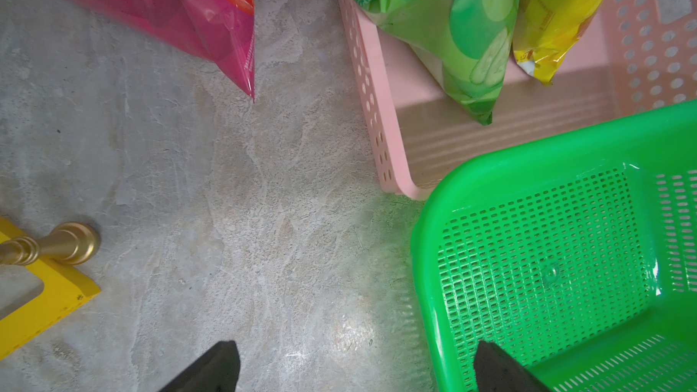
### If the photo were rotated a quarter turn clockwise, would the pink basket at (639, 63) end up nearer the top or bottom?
bottom

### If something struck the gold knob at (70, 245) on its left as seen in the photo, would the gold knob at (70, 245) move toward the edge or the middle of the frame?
the middle

